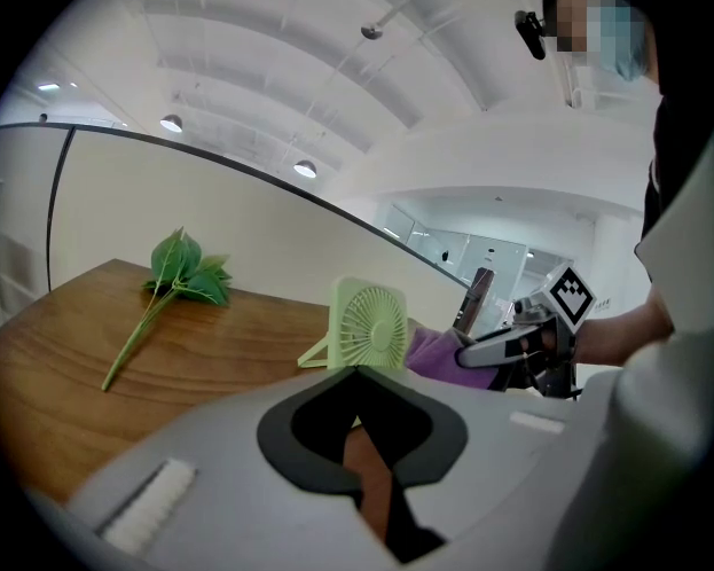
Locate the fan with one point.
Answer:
(368, 323)
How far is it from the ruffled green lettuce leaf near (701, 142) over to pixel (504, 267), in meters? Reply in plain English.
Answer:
I can't see the ruffled green lettuce leaf here.
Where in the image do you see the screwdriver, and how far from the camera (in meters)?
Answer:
The camera can't see the screwdriver from here.
